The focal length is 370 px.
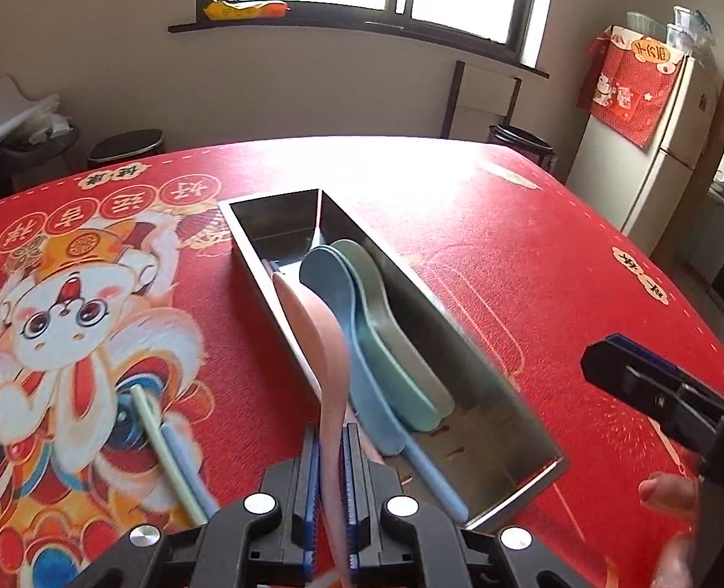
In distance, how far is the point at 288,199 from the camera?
30.8cm

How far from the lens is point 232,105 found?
1049 millimetres

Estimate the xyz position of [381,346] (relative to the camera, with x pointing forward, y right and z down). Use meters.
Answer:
(0.215, 0.011, 0.030)

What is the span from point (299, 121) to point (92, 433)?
1229mm

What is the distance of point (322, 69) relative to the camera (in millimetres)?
1093

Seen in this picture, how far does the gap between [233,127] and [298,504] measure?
125.4 cm

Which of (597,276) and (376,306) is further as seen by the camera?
(597,276)

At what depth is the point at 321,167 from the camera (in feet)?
1.477

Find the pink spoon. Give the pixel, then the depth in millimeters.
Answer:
(326, 359), 119 millimeters

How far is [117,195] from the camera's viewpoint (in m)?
0.359

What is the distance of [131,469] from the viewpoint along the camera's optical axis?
15.2cm

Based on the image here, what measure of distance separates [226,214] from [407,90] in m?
1.253

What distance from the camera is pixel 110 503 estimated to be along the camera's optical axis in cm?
13.4

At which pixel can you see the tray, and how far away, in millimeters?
(483, 383), 194 millimeters

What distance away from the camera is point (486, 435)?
0.197m

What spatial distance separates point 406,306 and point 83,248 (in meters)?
0.298

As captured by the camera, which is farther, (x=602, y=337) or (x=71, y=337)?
(x=602, y=337)

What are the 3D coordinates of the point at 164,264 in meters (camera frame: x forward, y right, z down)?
(0.276, -0.160, -0.028)

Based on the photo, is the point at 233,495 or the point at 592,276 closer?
the point at 233,495
